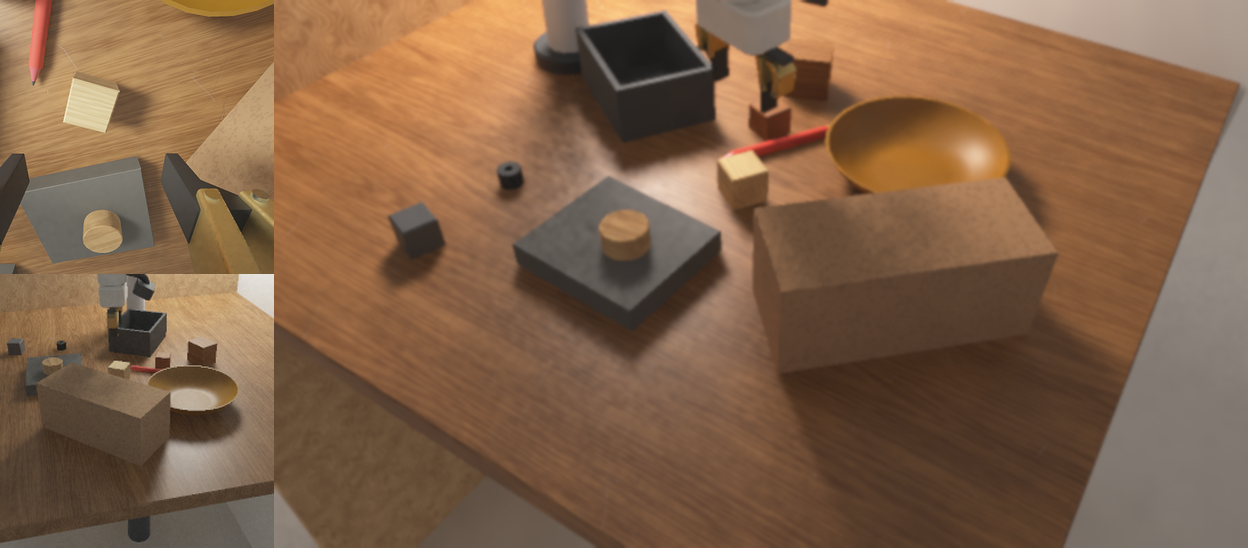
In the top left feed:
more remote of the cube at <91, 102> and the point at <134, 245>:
the point at <134, 245>
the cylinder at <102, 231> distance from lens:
21.3 cm
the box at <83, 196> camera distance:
21.8 cm
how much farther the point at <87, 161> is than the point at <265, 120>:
3.4 cm
